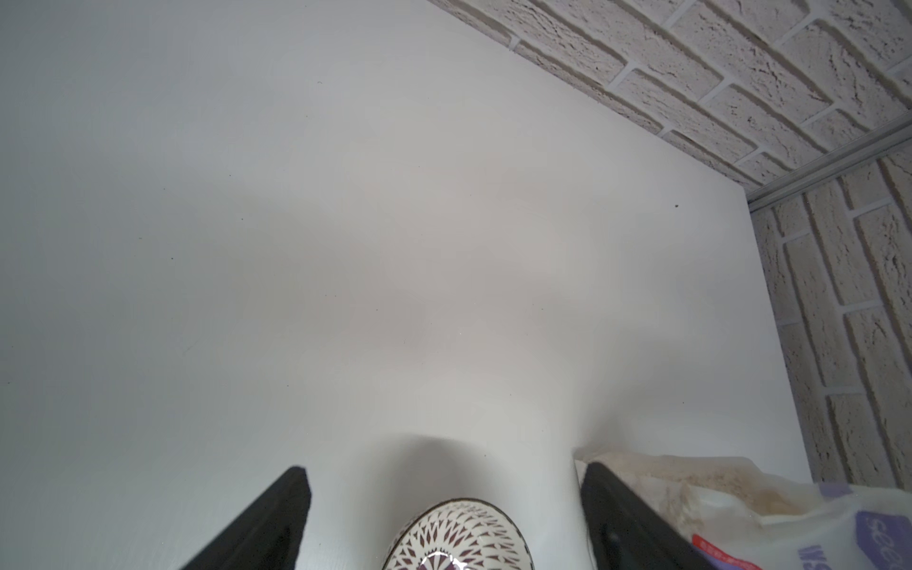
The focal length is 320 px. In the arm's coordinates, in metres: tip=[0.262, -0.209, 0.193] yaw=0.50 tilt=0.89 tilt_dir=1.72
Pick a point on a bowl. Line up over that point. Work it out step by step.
Bowl: pixel (456, 538)
Going straight down, the gripper lands at: (360, 437)
Error right in the image ≈ 0.071 m
Error up in the image ≈ -0.064 m
Image right, in the arm's axes = (cos(yaw), sin(yaw)) = (cos(0.50), sin(0.50)) = (0.878, 0.479)
Image up, in the arm's axes = (-sin(yaw), cos(yaw)) = (-0.479, 0.878)
Move = error right × image right + error up × image up = 0.071 × (0.878, 0.479) + (-0.064) × (-0.479, 0.878) = (0.093, -0.022) m
Goal = tip + move = (0.262, -0.209) + (0.093, -0.022) = (0.355, -0.231) m
Distance to move = √(0.093² + (-0.022)²) = 0.096 m
Lined up before moving (within 0.02 m)? 0.096 ≥ 0.02, so no
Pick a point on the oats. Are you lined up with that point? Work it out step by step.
Oats: pixel (691, 476)
Going straight down, the gripper lands at: (360, 437)
Error right in the image ≈ 0.234 m
Error up in the image ≈ -0.026 m
Image right, in the arm's axes = (cos(yaw), sin(yaw)) = (cos(0.50), sin(0.50)) = (0.878, 0.479)
Image up, in the arm's axes = (-sin(yaw), cos(yaw)) = (-0.479, 0.878)
Move = error right × image right + error up × image up = 0.234 × (0.878, 0.479) + (-0.026) × (-0.479, 0.878) = (0.218, 0.089) m
Goal = tip + move = (0.262, -0.209) + (0.218, 0.089) = (0.480, -0.120) m
Distance to move = √(0.218² + 0.089²) = 0.235 m
Lined up (within 0.02 m)? 0.235 ≥ 0.02, so no
